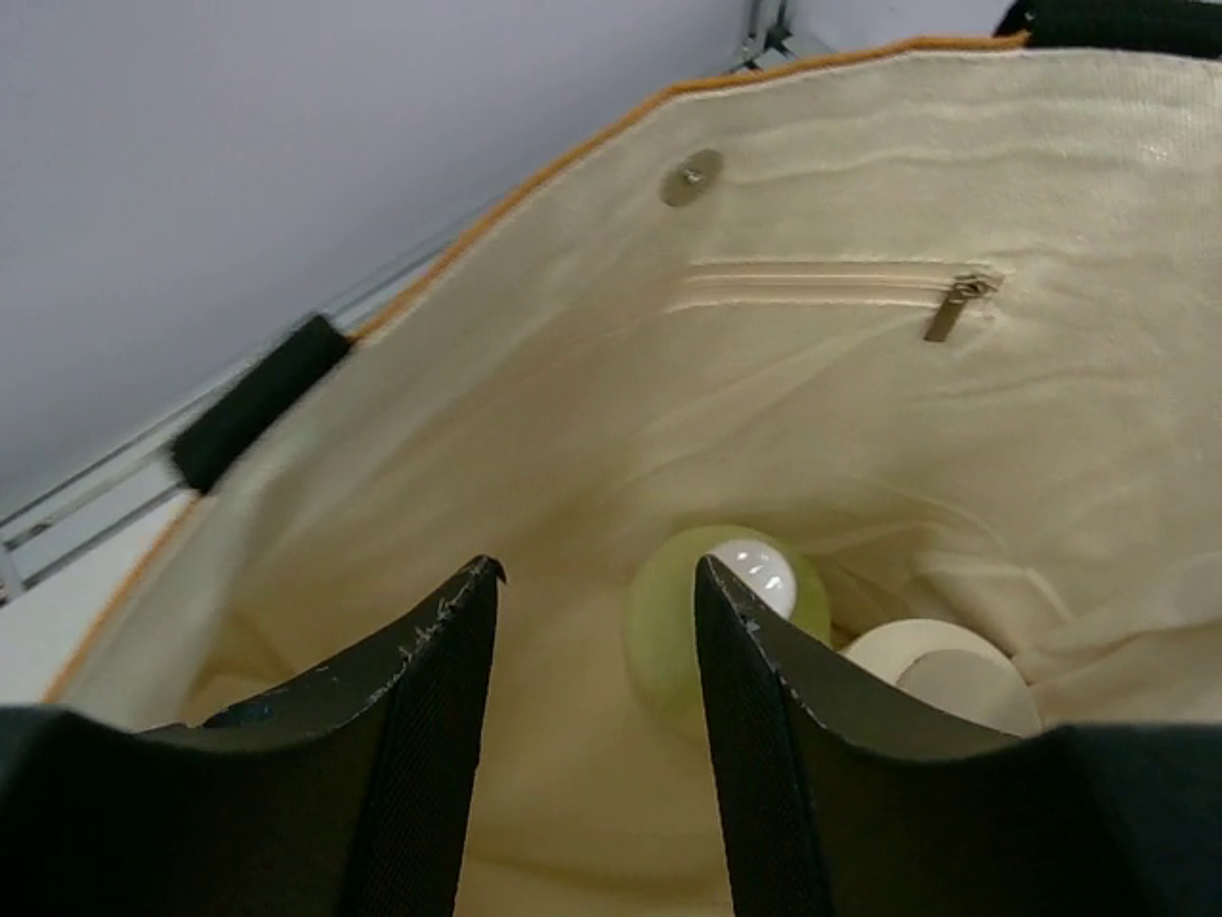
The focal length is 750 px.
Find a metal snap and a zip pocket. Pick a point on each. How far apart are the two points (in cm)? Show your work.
Metal snap: at (692, 176), depth ≈ 16.1 cm
Zip pocket: at (841, 287), depth ≈ 19.0 cm
Offset across the image ≈ 4.5 cm
Depth offset = 19.0 - 16.1 = 2.9 cm
Straight-line distance = sqrt(offset across the image^2 + depth offset^2) = sqrt(4.5^2 + 2.9^2) = 5.4 cm
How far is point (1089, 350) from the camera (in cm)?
17.2
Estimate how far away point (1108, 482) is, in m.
0.196
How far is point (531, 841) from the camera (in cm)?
33.0
